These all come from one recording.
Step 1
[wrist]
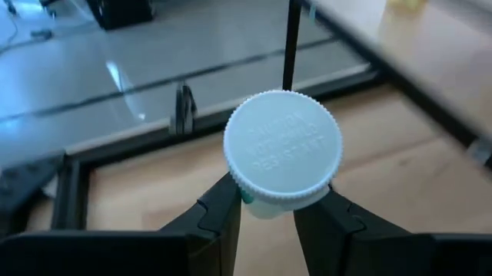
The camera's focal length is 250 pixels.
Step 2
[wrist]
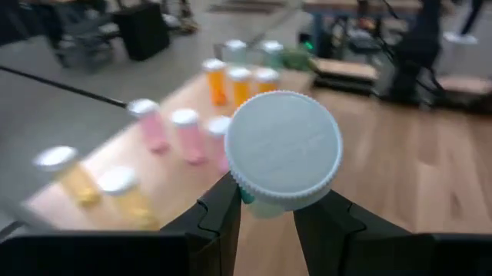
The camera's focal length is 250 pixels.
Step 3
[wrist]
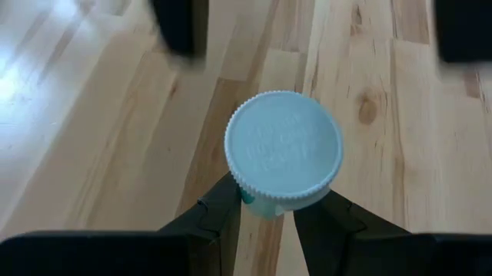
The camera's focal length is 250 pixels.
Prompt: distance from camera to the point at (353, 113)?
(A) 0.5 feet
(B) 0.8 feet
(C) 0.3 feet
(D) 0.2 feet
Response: B

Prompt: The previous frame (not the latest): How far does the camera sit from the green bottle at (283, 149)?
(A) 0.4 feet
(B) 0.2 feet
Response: B

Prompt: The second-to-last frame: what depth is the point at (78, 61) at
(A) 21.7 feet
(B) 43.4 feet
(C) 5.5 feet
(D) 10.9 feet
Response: D

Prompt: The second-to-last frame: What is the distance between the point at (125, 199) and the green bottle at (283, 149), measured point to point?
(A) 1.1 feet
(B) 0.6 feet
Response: B

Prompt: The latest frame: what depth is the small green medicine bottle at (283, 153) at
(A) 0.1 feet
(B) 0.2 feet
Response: B

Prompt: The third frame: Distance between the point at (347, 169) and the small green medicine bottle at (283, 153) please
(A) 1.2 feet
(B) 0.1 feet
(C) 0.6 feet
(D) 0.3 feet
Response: C

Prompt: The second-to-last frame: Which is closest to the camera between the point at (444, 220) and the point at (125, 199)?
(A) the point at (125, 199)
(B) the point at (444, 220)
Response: A

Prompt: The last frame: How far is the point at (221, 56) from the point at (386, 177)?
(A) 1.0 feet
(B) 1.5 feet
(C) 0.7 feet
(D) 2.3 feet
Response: C

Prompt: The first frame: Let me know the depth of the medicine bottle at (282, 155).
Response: 0.2 feet

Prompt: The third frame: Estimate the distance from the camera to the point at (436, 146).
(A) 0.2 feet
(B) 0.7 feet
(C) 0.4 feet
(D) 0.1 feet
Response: B

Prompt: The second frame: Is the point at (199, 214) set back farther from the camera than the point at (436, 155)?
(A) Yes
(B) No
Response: B

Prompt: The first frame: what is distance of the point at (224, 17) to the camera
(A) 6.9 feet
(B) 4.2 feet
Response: A

